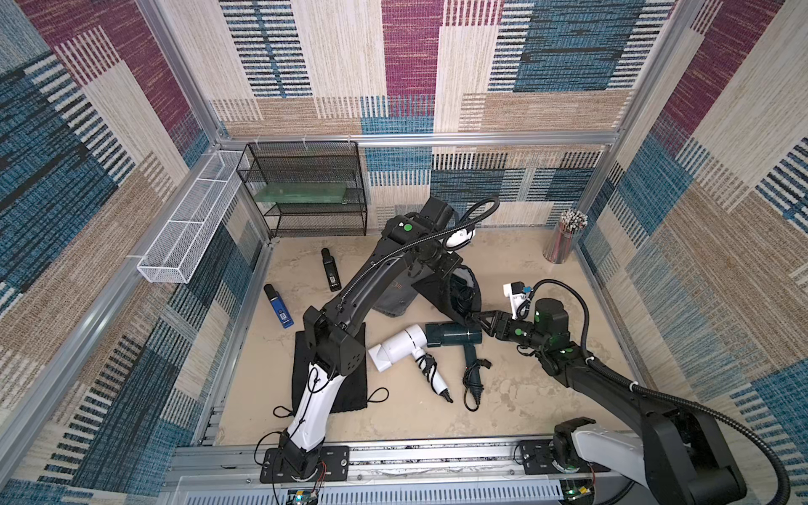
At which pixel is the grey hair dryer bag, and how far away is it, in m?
(394, 300), 1.028 m
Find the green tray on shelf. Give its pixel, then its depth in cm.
(305, 192), 108.5 cm
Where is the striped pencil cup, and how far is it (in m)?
(558, 249), 1.080 m
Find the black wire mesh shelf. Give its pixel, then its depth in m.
(299, 188), 1.089 m
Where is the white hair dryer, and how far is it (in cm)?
(397, 344), 89.1 cm
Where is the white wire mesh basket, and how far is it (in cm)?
(174, 253), 72.0 cm
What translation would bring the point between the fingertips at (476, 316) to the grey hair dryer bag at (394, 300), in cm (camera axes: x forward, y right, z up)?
18.4, -22.6, 2.0
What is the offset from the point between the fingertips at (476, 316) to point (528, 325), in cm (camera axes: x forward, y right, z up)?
-10.3, 9.9, -0.4
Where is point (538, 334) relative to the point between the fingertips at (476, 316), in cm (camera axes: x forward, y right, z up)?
-12.6, 11.1, -2.0
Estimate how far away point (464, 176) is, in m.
1.098
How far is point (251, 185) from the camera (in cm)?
109.5
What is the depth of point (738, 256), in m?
0.639
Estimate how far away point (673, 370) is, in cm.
81.0
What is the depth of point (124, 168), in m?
0.648
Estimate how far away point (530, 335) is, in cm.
72.8
